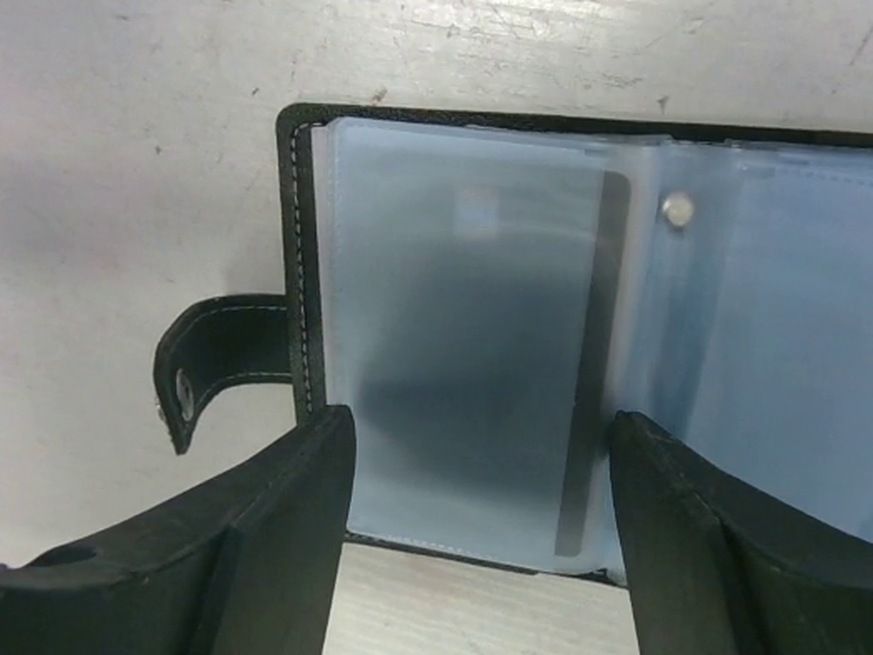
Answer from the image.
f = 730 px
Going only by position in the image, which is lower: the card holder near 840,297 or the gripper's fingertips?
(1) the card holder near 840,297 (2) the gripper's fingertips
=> (2) the gripper's fingertips
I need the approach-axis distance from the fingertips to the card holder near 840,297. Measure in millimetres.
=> 8 mm
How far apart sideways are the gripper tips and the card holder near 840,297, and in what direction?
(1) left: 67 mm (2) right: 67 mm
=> (2) right: 67 mm
